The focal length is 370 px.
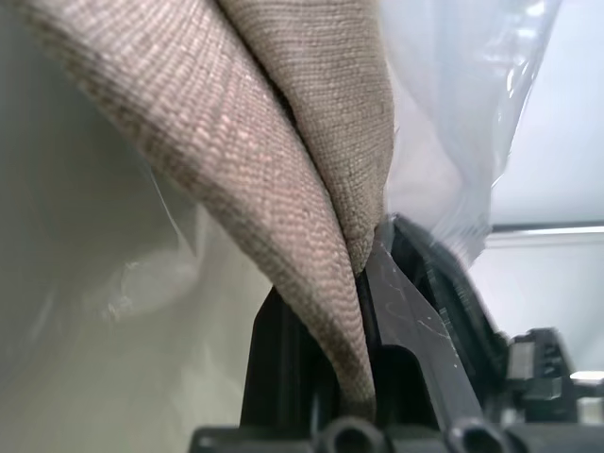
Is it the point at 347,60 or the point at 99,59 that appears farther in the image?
the point at 347,60

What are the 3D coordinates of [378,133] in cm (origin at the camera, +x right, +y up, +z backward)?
(1.6, 2.0, -7.7)

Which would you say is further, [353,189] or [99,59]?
[353,189]

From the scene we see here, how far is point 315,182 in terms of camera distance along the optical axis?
62mm

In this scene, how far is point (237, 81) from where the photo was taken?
0.055 meters

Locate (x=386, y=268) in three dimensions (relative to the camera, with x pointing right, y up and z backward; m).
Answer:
(0.017, -0.008, -0.074)

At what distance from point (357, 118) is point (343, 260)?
2.7 centimetres

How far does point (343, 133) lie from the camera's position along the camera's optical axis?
0.067m

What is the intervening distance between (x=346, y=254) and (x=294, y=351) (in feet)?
0.062

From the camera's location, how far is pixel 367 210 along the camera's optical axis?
71 mm

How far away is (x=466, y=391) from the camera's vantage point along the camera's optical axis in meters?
0.057

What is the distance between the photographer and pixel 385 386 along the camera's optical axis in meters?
0.062

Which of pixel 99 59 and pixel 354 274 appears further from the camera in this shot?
pixel 354 274

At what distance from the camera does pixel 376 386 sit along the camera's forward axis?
62 millimetres

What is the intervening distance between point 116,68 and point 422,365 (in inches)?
2.38

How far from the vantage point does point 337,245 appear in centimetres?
6.3

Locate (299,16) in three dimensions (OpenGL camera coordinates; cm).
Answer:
(0.0, 3.5, -6.1)

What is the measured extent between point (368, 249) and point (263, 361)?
0.096 feet

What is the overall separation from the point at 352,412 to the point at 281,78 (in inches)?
2.20

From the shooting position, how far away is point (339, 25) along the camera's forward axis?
0.066 meters
